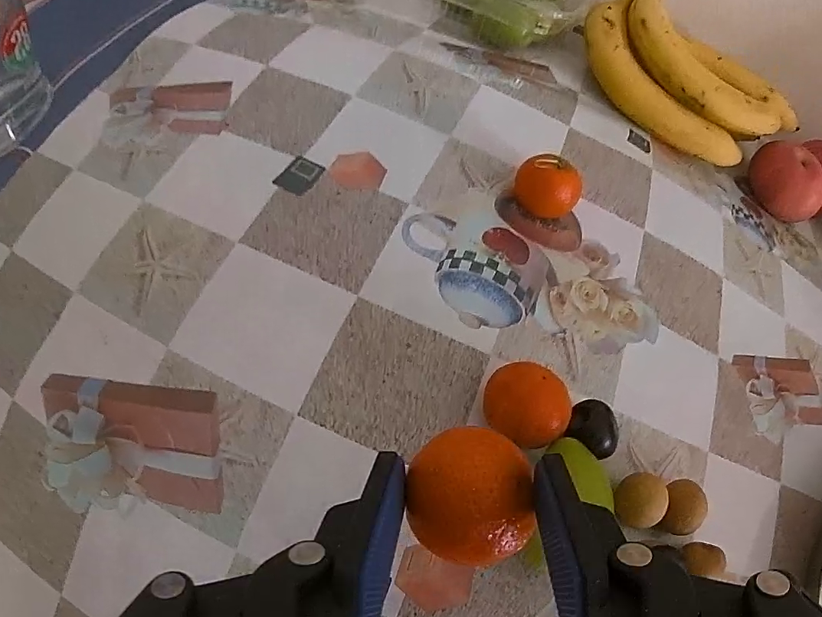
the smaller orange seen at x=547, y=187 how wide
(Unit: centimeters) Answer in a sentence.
The smaller orange seen at x=547, y=187 is approximately 3.7 centimeters in width.

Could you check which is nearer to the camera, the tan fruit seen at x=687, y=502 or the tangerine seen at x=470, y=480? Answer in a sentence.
Of the tangerine seen at x=470, y=480 and the tan fruit seen at x=687, y=502, the one nearer the lens is the tangerine.

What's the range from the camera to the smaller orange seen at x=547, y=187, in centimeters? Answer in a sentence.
The smaller orange seen at x=547, y=187 is at a depth of 23.9 centimeters.

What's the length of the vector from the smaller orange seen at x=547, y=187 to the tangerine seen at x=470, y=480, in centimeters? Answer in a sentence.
Going straight from the smaller orange seen at x=547, y=187 to the tangerine seen at x=470, y=480 covers 17.6 centimeters.

